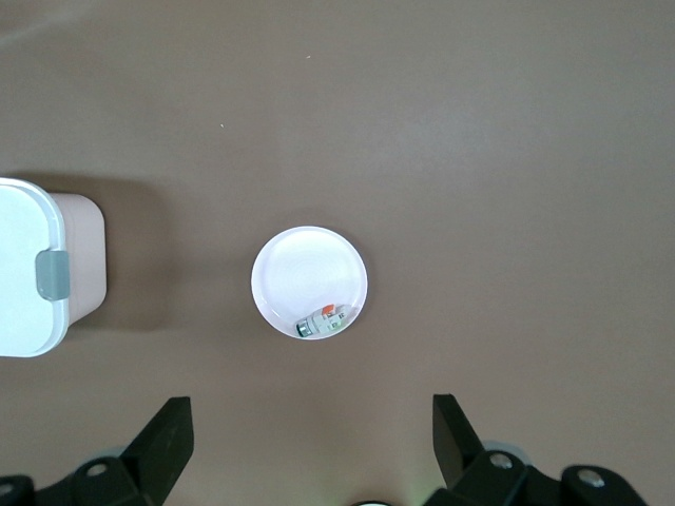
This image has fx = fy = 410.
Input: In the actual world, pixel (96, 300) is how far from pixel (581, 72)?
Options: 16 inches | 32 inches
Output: 32 inches
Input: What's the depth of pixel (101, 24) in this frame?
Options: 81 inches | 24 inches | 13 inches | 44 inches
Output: 24 inches
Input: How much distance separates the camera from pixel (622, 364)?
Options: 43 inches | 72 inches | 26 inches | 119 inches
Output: 26 inches
